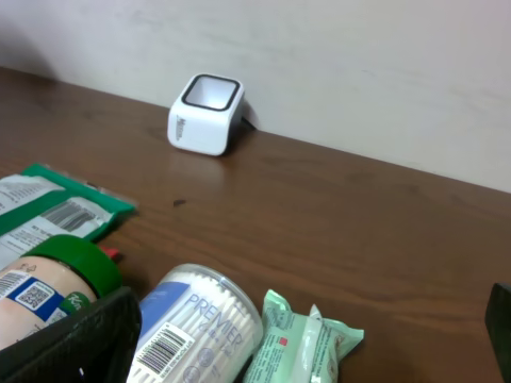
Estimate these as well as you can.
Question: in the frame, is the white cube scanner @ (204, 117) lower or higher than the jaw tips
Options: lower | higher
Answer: higher

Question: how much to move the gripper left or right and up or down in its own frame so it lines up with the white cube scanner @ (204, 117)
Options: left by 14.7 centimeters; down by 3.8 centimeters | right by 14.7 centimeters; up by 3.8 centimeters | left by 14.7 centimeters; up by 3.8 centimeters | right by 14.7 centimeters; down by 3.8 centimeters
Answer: left by 14.7 centimeters; down by 3.8 centimeters

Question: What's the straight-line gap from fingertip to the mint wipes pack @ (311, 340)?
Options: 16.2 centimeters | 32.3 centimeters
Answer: 16.2 centimeters

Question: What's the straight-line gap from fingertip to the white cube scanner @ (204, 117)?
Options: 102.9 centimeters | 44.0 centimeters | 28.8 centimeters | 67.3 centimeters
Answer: 44.0 centimeters

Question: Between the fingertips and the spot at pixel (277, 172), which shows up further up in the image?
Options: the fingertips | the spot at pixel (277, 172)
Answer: the spot at pixel (277, 172)

